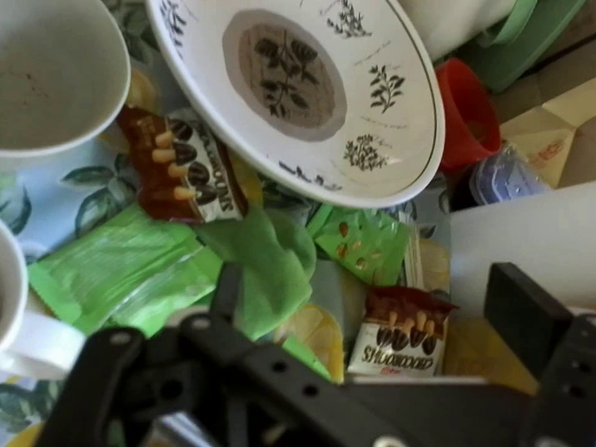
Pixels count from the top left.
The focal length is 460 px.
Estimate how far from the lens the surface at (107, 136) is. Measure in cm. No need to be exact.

approx. 32 cm

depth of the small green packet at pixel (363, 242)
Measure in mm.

approx. 416 mm

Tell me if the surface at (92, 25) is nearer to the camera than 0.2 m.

no

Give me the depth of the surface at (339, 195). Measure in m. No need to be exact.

approx. 0.35 m

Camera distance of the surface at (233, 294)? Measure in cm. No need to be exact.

approx. 13 cm

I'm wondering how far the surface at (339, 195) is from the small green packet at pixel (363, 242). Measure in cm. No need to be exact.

approx. 8 cm

